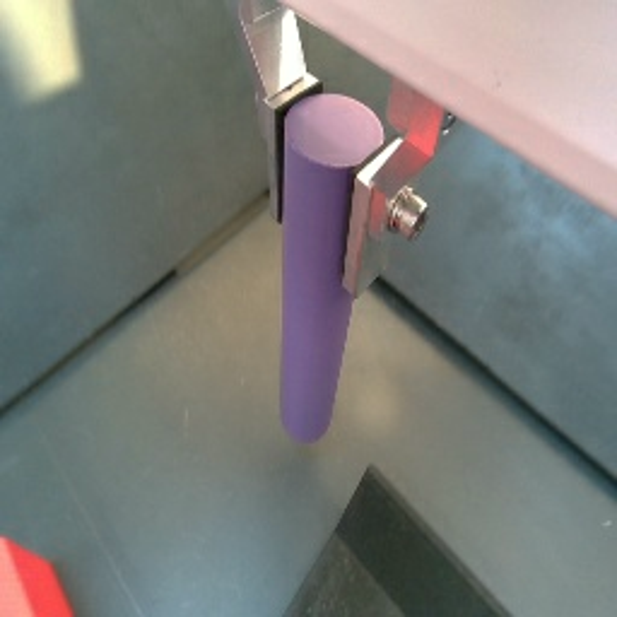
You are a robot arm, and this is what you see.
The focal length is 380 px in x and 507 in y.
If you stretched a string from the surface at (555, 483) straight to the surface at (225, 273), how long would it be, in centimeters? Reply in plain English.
From the surface at (555, 483) to the surface at (225, 273) it is 27.8 cm.
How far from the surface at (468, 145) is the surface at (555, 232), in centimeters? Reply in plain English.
Measured in 3D, the distance from the surface at (555, 232) to the surface at (468, 145) is 7.9 cm.
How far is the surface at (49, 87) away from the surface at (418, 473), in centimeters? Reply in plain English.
The direct distance between the surface at (49, 87) and the surface at (418, 473) works out to 33.0 cm.
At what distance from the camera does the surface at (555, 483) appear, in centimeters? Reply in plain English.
Looking through the camera, the surface at (555, 483) is about 25.8 cm away.
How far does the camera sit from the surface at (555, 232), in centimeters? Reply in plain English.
The distance from the camera to the surface at (555, 232) comes out to 26.8 cm.
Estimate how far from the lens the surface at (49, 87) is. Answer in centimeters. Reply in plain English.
In this image, the depth of the surface at (49, 87) is roughly 26.7 cm.
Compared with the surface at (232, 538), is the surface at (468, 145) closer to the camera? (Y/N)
N
